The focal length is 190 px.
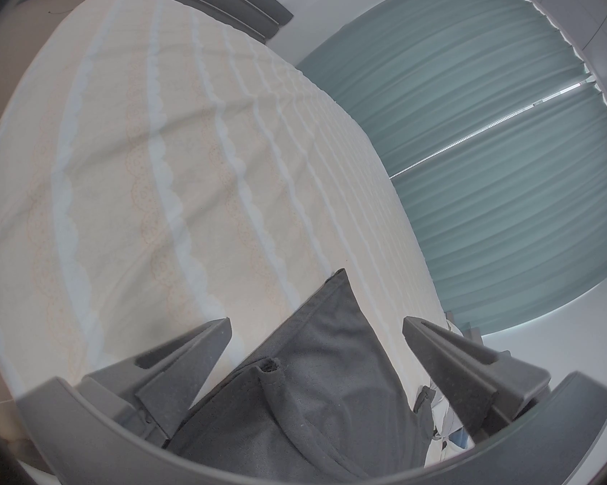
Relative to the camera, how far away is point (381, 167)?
3.183ft

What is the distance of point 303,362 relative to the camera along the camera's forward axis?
0.159 meters

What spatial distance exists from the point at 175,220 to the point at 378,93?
1.825 metres

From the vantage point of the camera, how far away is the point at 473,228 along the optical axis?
1.119 m

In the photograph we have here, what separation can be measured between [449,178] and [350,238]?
1.387 meters

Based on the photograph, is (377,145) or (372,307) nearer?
(372,307)

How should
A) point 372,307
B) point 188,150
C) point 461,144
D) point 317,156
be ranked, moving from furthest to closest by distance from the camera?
point 461,144 → point 317,156 → point 372,307 → point 188,150

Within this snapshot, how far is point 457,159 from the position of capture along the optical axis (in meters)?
1.058

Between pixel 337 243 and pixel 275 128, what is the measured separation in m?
0.210

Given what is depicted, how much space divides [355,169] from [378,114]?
1.247m

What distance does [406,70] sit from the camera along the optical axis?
3.379ft

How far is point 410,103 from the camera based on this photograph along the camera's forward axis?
1.119 m

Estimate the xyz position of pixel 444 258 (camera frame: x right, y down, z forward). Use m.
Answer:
(1.161, 0.148, 1.312)

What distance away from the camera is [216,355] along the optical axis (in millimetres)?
84

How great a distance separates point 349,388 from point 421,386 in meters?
0.378

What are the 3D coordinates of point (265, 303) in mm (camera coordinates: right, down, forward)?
(-33, 54, 161)

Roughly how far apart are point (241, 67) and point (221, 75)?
0.087m

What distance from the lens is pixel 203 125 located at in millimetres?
164

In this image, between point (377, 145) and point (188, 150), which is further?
point (377, 145)

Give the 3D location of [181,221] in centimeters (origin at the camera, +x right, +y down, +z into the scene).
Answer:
(-9.2, -1.5, 12.8)

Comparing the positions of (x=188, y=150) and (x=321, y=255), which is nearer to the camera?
(x=188, y=150)

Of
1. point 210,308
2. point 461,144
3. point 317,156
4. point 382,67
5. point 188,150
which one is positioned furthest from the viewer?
point 382,67

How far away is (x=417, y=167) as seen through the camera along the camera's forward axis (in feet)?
4.111
